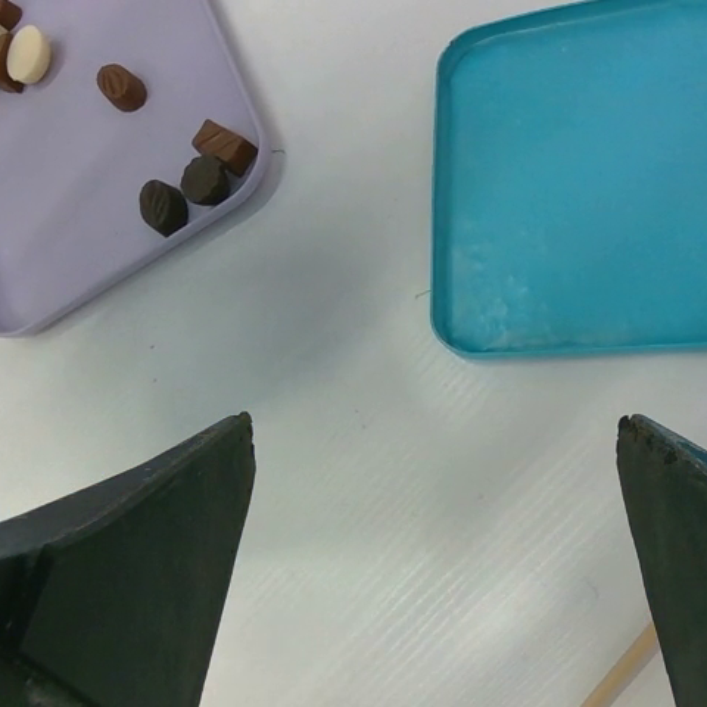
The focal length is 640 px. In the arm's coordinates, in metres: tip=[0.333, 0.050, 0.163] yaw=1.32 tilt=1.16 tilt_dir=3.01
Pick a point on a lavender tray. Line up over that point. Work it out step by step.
Lavender tray: at (50, 170)
Where the gripper would land: (524, 473)
Error right in the image ≈ -0.314 m
Error up in the image ≈ 0.207 m
Image right, in the arm's axes = (cos(yaw), sin(yaw)) = (cos(1.32), sin(1.32)) = (0.248, 0.969)
Image up, in the arm's axes = (-sin(yaw), cos(yaw)) = (-0.969, 0.248)
Move = error right × image right + error up × image up = -0.314 × (0.248, 0.969) + 0.207 × (-0.969, 0.248) = (-0.278, -0.253) m
New position = tip + move = (0.333, 0.050) + (-0.278, -0.253) = (0.055, -0.203) m
Distance to move = √((-0.278)² + (-0.253)²) = 0.376 m
Lined up to begin with (within 0.02 m)? 0.376 ≥ 0.02, so no
